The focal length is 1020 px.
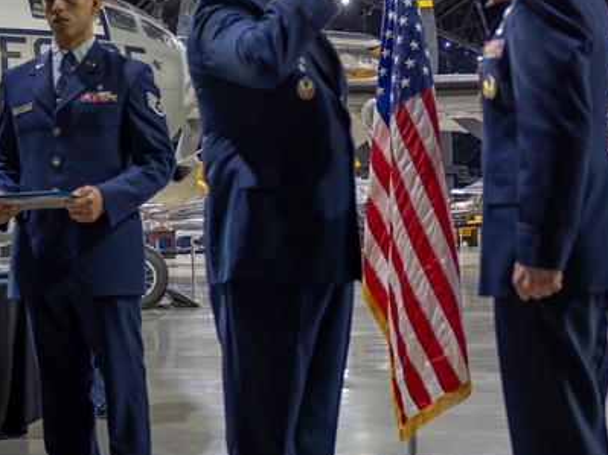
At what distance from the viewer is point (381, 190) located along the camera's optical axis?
3.94 metres

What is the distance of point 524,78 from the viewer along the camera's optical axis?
94.7 inches

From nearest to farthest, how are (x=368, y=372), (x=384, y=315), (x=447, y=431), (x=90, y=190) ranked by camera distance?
1. (x=90, y=190)
2. (x=384, y=315)
3. (x=447, y=431)
4. (x=368, y=372)

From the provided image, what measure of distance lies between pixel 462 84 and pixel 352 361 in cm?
763

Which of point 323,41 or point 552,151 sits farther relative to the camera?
point 323,41

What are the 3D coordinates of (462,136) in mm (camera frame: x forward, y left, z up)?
(54265, -8502, 4899)

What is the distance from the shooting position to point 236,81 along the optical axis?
2.62m

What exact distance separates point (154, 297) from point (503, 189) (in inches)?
403

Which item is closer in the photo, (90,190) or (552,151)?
(552,151)

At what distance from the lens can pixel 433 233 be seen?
3.68 m

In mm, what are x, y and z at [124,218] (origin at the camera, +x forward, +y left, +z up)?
(3567, 610, 33)

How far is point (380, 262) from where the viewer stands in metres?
4.01

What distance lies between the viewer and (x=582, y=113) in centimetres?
236

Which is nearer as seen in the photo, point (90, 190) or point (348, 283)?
point (348, 283)

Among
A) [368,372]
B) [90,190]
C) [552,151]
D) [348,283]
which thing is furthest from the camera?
[368,372]

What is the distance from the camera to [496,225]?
2.52 metres

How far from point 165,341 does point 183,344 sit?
360 mm

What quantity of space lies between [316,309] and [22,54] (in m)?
6.49

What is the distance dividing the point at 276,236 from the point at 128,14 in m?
7.37

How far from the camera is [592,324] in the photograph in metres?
2.48

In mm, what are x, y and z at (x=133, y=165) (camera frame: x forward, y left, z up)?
(3689, 600, 223)

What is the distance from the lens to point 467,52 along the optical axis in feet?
146

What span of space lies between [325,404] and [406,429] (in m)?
0.92
